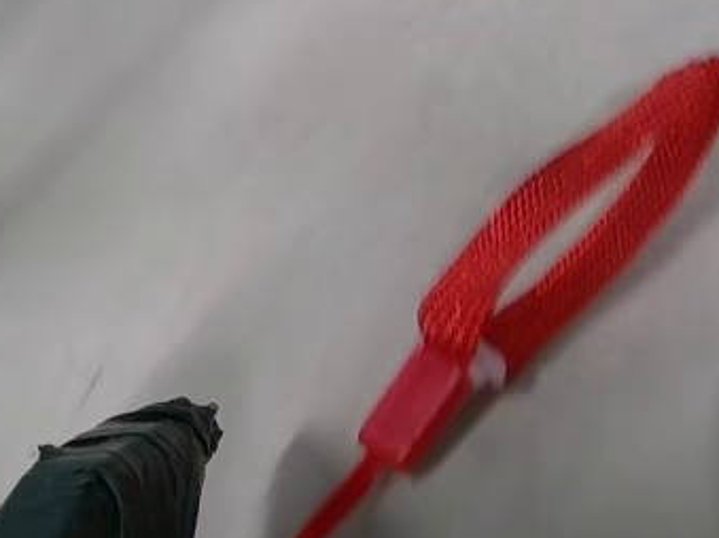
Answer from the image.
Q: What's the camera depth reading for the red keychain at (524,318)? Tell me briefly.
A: Somewhere near 0.111 metres.
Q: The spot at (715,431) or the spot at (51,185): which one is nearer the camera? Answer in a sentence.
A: The spot at (715,431) is the nearer one.
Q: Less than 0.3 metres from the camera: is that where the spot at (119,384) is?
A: yes
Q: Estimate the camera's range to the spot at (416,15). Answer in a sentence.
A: The depth is 0.153 metres.
